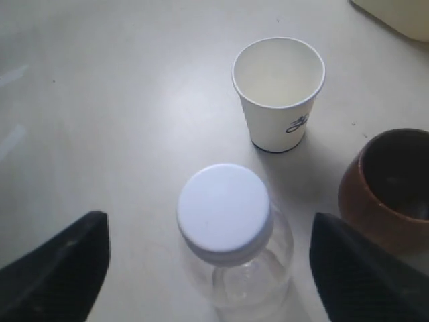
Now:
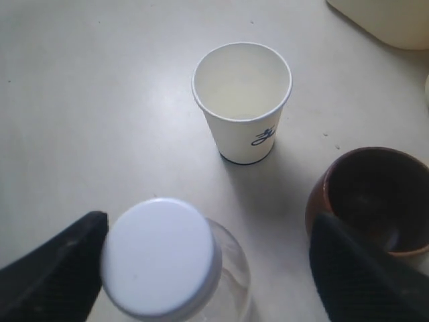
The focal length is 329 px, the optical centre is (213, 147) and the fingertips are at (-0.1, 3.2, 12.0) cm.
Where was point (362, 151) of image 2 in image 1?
[393, 133]
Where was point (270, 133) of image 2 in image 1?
[303, 121]
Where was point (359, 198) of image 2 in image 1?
[391, 179]
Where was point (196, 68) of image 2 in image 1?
[235, 60]
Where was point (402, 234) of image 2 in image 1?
out of view
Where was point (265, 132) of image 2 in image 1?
[299, 119]
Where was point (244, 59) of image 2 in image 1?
[279, 53]
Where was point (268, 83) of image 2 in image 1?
[300, 75]
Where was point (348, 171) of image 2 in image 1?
[380, 152]
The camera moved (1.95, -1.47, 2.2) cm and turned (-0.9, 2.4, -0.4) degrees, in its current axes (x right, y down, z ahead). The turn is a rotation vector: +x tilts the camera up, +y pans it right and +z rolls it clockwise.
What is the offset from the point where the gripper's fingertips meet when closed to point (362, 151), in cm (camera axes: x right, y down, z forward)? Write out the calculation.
Same point in image 1: (393, 133)
Lens distortion: small
Without the rotation = (393, 133) rotated by (0.9, -2.4, 0.4) degrees = (376, 129)
Disparity in y = 129 - 151 = -22 px
Pixels from centre = 129 - 147 = -18 px
Depth = (focal length * move down - pixels from centre * move ahead) / disparity = (329 * (-1.47) - (-18) * 2.2) / (-22) = (-483.63 - (-39.6)) / (-22) = -444.03 / (-22) = 20.2 cm
Right of the camera ≈ 9.0 cm
Down from the camera ≈ 0.3 cm
Offset = (right, down, depth) - fingertips = (9.0, 0.3, 20.2) - (-0.1, 3.2, 12.0) = (9.1, -2.9, 8.2) cm
Between the fingers? no
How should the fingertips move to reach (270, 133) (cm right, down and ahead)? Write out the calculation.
Same point in image 1: (303, 121)
Lens distortion: small
Without the rotation = (303, 121) rotated by (0.9, -2.4, 0.4) degrees = (289, 117)
Disparity in x = 289 - 270 = 19 px
Pixels from centre = 289 - 213 = 76 px
Depth = (focal length * move right - pixels from centre * move ahead) / disparity = (329 * 1.95 - 76 * 2.2) / 19 = (641.55 - 167.2) / 19 = 474.35 / 19 = 25.0 cm
Right of the camera = (x - centre x) * depth / focal length = (270 - 213) * 25.0 / 329 = 4.3 cm
Down from the camera = (y - centre y) * depth / focal length = (133 - 147) * 25.0 / 329 = -1.1 cm
Offset = (right, down, depth) - fingertips = (4.3, -1.1, 25.0) - (-0.1, 3.2, 12.0) = (4.4, -4.3, 13.0) cm
Between the fingers? no
